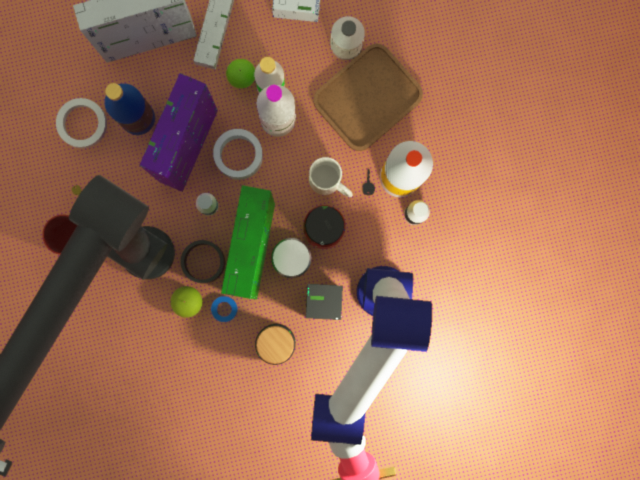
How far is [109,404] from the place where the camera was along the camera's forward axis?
233.0cm

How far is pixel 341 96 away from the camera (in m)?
2.37

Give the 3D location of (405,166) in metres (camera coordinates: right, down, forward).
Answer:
(0.163, -0.140, 2.086)

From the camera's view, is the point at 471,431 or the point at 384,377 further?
the point at 471,431

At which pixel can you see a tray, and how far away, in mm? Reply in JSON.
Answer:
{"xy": [368, 97], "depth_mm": 2373}

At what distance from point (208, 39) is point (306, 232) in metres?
0.47

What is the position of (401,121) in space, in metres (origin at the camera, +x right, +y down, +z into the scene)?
(0.177, -0.257, 2.374)

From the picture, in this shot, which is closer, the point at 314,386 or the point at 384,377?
the point at 384,377

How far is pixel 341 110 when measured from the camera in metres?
2.37

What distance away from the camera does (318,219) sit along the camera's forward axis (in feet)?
7.36

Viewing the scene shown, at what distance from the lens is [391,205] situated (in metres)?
2.36

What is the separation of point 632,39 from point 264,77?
32.49 inches

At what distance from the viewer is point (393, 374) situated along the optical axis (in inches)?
92.22

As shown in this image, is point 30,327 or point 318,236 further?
point 318,236

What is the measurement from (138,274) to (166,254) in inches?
7.05

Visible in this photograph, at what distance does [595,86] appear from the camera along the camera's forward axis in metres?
2.38

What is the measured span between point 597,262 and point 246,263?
0.80 m

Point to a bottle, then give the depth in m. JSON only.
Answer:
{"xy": [276, 110], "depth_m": 2.144}

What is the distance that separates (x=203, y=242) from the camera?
2.31 meters
